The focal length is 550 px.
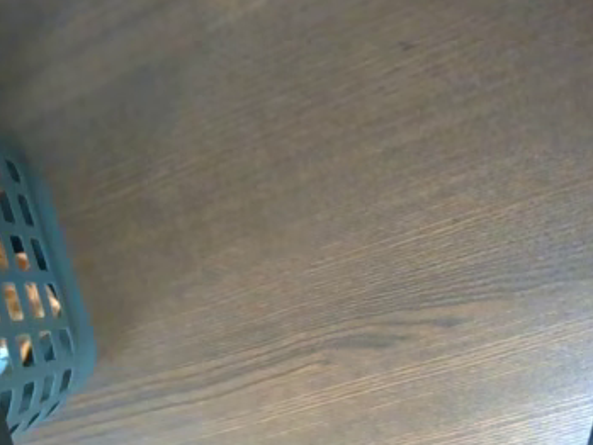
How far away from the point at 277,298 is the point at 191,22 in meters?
0.231

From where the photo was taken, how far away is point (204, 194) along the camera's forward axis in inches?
17.15

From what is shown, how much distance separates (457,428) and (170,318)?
23.0cm

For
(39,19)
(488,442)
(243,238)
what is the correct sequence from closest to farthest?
(488,442)
(243,238)
(39,19)

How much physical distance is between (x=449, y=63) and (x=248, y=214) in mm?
184

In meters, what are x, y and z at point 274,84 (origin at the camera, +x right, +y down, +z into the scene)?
(-0.017, -0.106, 0.427)

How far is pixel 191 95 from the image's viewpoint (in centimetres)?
44.4

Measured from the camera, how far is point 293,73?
42.5 cm

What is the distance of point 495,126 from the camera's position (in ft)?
1.264

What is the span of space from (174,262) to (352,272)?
14.2cm

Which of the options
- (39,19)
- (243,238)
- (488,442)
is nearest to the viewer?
(488,442)

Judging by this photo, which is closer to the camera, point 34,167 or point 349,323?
point 349,323

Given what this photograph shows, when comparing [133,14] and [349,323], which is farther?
[133,14]

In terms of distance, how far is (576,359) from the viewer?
0.362 meters

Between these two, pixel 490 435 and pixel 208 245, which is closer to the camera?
pixel 490 435

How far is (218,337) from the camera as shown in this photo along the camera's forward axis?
1.395 ft

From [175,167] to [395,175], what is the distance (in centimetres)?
17.3

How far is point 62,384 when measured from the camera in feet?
1.306

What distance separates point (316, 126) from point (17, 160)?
0.826ft

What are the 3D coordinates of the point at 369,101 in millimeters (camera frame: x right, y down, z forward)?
(54, -89, 409)

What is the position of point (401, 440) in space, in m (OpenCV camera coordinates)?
(0.075, 0.155, 0.386)

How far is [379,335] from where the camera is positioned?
0.395 meters

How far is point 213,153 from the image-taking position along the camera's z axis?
1.430 ft
